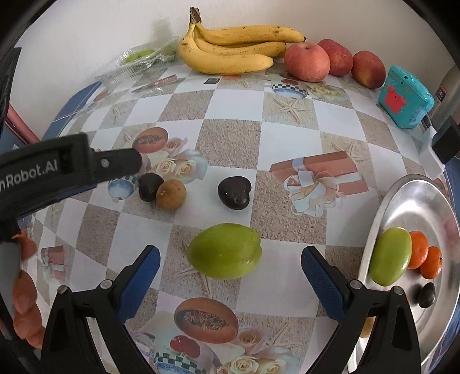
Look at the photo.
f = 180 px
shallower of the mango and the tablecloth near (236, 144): the mango
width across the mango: 5.2 centimetres
